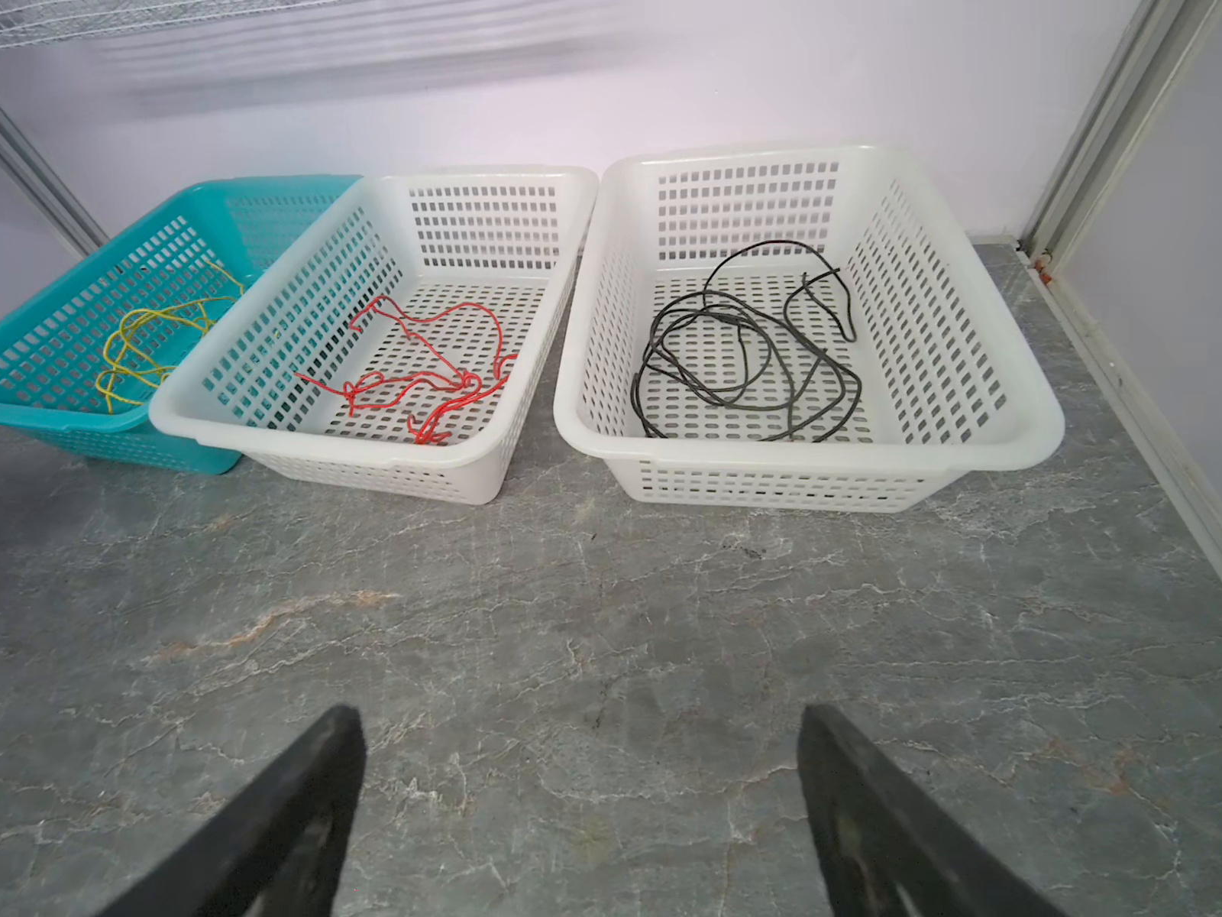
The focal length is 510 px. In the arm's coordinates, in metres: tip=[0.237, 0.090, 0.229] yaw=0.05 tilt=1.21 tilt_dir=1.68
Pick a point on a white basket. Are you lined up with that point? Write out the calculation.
White basket: at (961, 409)
Going straight down, the gripper lands at: (637, 860)
Error right in the image: about 0.217 m
Error up in the image: about 0.197 m
Image right, in the arm's axes = (cos(yaw), sin(yaw)) = (cos(0.05), sin(0.05)) = (0.999, 0.050)
Image up, in the arm's axes = (-sin(yaw), cos(yaw)) = (-0.050, 0.999)
Move = error right * image right + error up * image up = 0.217 * (0.999, 0.050) + 0.197 * (-0.050, 0.999) = (0.207, 0.208) m
Target = tip + move = (0.237, 0.090) + (0.207, 0.208) = (0.444, 0.298) m
Length of the move = sqrt(0.207^2 + 0.208^2) = 0.293 m
Lined up (within 0.02 m)? 0.293 >= 0.02, so no
